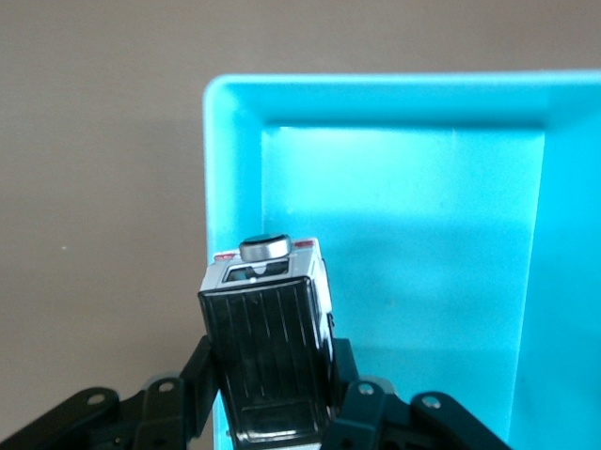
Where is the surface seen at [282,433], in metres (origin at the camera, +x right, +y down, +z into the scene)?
(-0.007, 0.085, 0.147)

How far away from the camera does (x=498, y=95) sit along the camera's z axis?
20.7 cm

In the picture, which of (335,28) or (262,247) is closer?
(262,247)

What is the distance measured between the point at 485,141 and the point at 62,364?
437 millimetres

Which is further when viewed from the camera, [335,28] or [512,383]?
[512,383]

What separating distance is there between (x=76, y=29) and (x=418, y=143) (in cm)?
30.0

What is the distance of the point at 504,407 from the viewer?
31.5 cm

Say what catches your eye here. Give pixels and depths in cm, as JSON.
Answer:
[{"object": "jeep", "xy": [270, 351], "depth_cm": 14.3}]

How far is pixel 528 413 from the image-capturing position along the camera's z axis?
0.293 m

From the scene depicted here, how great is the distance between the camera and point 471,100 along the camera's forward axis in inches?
8.65

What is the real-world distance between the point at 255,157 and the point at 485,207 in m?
0.188

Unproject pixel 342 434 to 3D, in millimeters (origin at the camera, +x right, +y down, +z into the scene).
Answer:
(10, 51, 88)

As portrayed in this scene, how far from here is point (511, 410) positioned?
31.4 cm

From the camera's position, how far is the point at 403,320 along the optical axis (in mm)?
312

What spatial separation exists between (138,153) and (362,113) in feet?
0.636

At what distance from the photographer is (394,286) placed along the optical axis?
0.308 metres

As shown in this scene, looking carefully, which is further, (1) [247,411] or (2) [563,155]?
(2) [563,155]

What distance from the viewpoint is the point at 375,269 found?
30.7 centimetres
